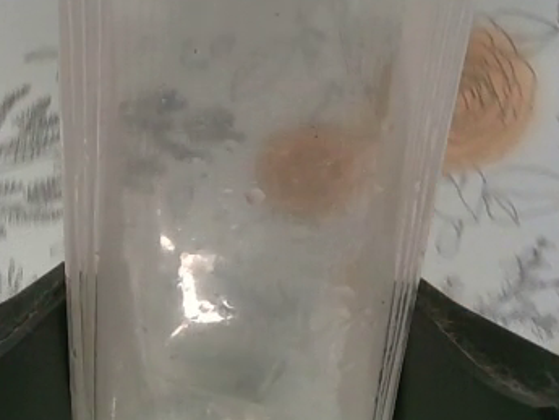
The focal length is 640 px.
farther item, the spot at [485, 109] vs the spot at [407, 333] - the spot at [485, 109]
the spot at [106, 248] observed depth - 11.3 centimetres
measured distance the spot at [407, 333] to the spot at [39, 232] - 11.3 centimetres
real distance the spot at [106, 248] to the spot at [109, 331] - 1.5 centimetres
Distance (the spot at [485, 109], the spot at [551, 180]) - 2.8 centimetres
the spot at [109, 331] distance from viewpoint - 11.5 centimetres
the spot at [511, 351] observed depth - 9.1 centimetres
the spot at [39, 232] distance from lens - 17.8 centimetres
